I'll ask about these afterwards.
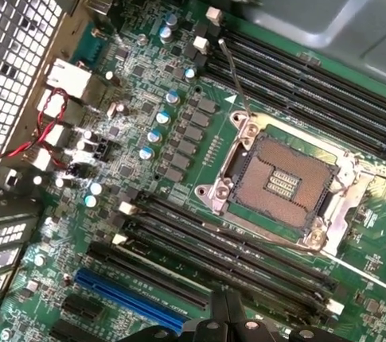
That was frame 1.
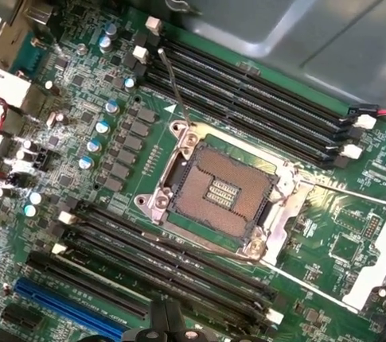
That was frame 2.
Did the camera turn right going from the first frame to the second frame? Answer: yes
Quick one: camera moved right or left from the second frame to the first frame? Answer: left
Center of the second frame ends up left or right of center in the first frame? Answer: right
